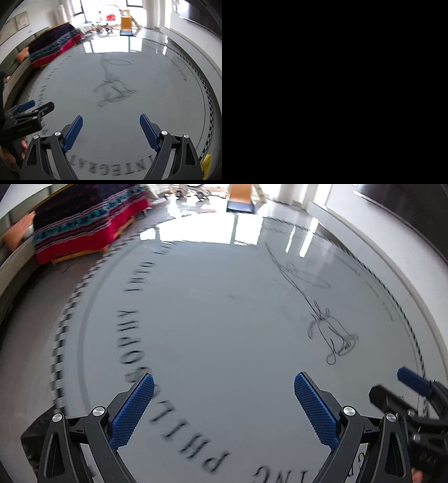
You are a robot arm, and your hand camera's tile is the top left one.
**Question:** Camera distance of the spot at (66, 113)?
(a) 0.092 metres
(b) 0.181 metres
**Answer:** (b)

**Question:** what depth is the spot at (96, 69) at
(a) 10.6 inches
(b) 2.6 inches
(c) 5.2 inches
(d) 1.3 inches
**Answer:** (a)

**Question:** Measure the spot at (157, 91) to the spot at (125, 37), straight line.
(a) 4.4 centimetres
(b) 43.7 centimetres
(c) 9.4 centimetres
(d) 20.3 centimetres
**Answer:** (b)

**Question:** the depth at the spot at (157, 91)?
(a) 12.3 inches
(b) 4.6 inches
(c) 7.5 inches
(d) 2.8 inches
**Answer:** (c)

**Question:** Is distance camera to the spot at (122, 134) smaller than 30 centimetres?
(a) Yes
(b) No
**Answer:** (a)

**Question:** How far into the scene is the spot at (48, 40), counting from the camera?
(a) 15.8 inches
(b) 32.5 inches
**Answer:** (b)

